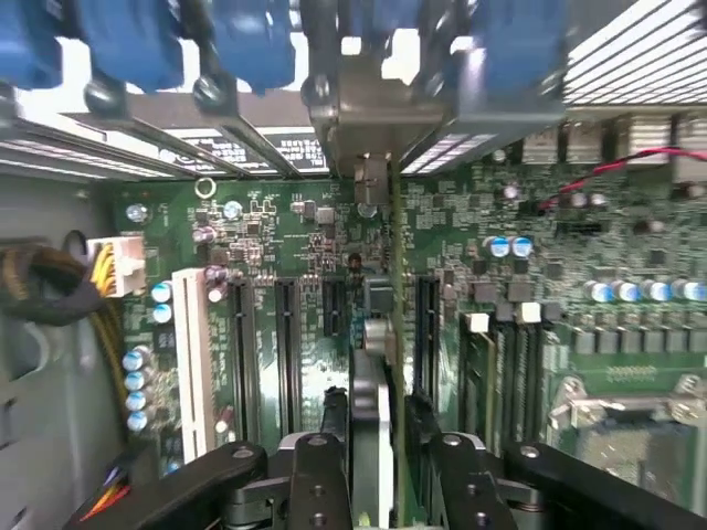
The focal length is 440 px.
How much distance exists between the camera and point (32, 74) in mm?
71

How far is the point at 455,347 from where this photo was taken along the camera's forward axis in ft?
0.642

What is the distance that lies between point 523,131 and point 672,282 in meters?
0.153

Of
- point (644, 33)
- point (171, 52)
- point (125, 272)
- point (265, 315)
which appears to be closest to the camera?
point (171, 52)

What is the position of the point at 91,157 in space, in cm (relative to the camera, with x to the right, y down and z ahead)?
(-7.3, -3.2, 12.1)

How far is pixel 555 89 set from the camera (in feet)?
0.259

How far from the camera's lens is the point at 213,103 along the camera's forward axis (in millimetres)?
79

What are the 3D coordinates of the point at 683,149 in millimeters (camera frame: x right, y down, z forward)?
(123, -45, 159)

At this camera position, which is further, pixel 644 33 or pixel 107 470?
pixel 107 470

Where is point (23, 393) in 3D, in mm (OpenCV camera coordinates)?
(-111, 42, 145)

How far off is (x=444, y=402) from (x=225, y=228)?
12.5 cm

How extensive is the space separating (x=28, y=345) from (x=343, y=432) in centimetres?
11.3

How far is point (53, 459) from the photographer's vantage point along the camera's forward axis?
0.519ft

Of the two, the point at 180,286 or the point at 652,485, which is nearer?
the point at 180,286

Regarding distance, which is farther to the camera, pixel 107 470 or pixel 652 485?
pixel 652 485

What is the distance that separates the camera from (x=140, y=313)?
0.629ft

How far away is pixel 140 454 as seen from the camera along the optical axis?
18.6 cm

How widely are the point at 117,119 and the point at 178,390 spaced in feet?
0.480

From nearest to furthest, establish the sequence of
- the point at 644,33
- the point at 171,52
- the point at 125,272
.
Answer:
the point at 171,52, the point at 644,33, the point at 125,272

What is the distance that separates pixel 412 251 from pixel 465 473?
0.114 m

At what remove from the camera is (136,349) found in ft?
0.624

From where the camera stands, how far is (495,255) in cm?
18.4
